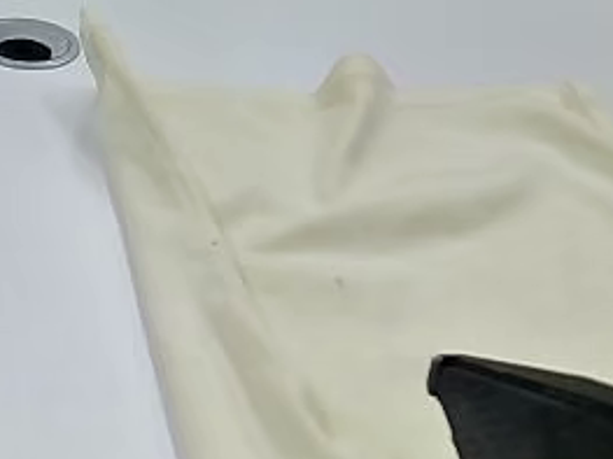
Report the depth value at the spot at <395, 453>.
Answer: Depth: 233mm.
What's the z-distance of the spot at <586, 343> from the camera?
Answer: Approximately 313mm.
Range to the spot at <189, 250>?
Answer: The depth is 300mm.
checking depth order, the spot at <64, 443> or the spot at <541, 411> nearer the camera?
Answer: Going with the spot at <541, 411>.
